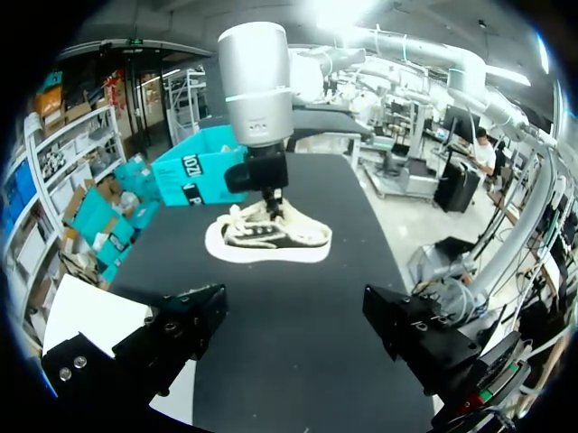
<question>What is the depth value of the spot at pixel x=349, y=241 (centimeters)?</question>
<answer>41.9</answer>
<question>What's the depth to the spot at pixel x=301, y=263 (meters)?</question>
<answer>0.374</answer>
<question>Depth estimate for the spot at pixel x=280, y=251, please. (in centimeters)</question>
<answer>36.5</answer>
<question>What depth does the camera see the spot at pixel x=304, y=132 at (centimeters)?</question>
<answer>130.6</answer>
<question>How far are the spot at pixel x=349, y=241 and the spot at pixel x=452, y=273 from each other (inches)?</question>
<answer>32.7</answer>
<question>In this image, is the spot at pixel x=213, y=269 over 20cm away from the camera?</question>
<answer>yep</answer>
